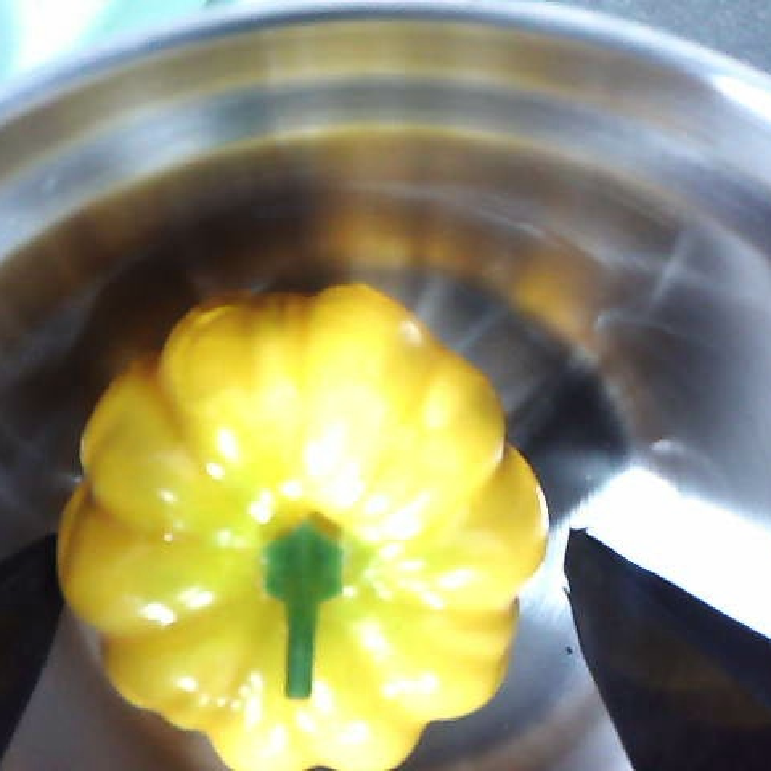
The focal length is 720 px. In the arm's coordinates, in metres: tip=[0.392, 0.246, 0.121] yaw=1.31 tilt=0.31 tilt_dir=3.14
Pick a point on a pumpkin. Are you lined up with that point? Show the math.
Pumpkin: at (302, 514)
Where the gripper would land: (320, 557)
Gap right in the picture ≈ 0.000 m
Gap up in the picture ≈ 0.013 m
Picture right, in the arm's axes = (cos(yaw), sin(yaw)) = (cos(1.31), sin(1.31)) = (0.258, 0.966)
Picture up, in the arm's axes = (-sin(yaw), cos(yaw)) = (-0.966, 0.258)
Move = gap right · picture right + gap up · picture up = 0.000 · (0.258, 0.966) + 0.013 · (-0.966, 0.258) = (-0.013, 0.003) m
Target = tip + move = (0.392, 0.246) + (-0.013, 0.003) = (0.379, 0.249) m
Distance to move = √((-0.013)² + 0.003²) = 0.013 m
Lined up (within 0.02 m)? 0.013 < 0.02, so yes
